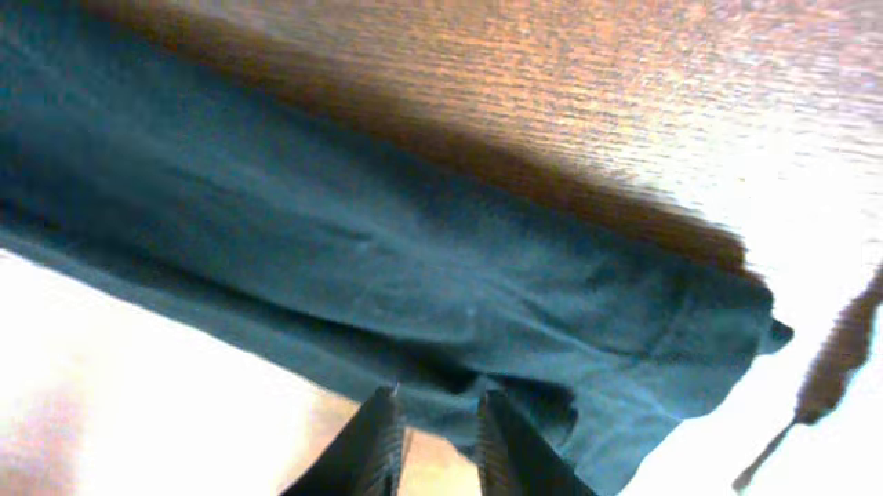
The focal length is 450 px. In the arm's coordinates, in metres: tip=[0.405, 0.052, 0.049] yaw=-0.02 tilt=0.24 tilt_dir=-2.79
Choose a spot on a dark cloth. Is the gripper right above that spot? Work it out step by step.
Dark cloth: at (366, 267)
Spot straight below the gripper: (472, 288)
Gap right in the image ~ -0.035 m
Gap up in the image ~ 0.001 m
Image right, in the arm's axes = (cos(yaw), sin(yaw)) = (cos(-0.02), sin(-0.02)) = (1.000, -0.020)
Image up, in the arm's axes = (-sin(yaw), cos(yaw)) = (0.020, 1.000)
Move = gap right * image right + gap up * image up = -0.035 * (1.000, -0.020) + 0.001 * (0.020, 1.000) = (-0.035, 0.002) m
Target = tip + move = (0.405, 0.052) + (-0.035, 0.002) = (0.370, 0.054) m
Length of the move = sqrt((-0.035)**2 + 0.002**2) = 0.035 m
Lined up (within 0.02 m)? 0.035 >= 0.02, so no
